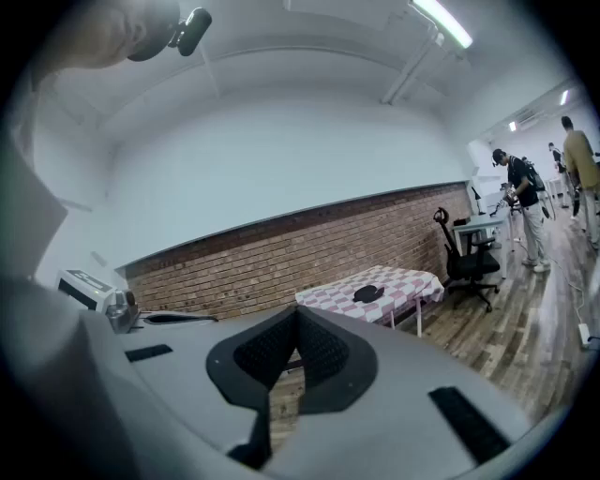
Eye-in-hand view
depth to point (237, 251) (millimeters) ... 1157
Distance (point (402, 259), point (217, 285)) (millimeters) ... 1820
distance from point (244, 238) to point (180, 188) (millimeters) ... 755
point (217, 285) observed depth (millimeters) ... 1115
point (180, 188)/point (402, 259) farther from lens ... point (402, 259)
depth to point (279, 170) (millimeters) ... 1110
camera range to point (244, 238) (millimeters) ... 1172
